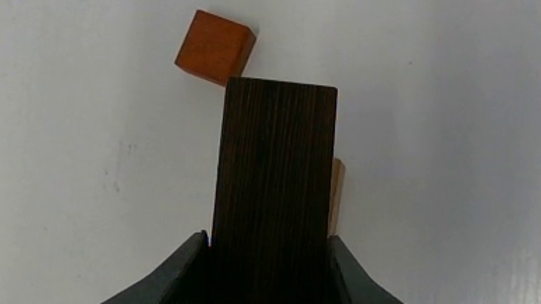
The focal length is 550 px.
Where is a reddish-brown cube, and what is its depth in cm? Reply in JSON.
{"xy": [215, 46], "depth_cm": 26.5}
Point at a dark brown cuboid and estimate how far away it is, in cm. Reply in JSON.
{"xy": [274, 187], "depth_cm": 14.1}
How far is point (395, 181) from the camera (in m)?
0.259
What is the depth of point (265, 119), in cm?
14.2
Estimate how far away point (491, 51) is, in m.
0.255
